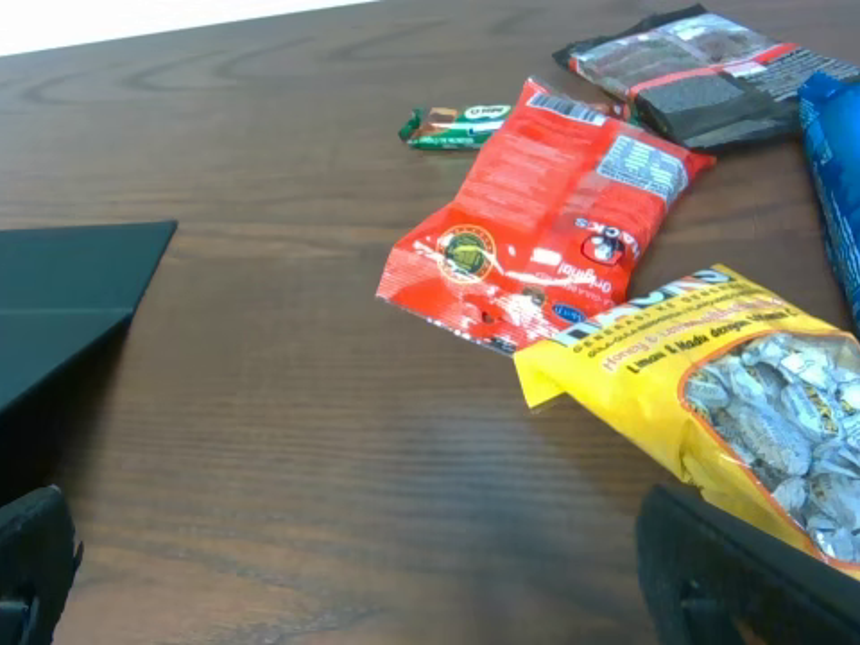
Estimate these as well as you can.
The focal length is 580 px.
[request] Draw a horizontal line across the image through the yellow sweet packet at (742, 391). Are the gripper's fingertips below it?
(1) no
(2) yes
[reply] 2
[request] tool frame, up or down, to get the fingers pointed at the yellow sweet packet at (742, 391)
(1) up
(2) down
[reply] 2
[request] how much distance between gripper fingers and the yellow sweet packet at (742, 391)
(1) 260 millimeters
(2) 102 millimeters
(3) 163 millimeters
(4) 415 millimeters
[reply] 3
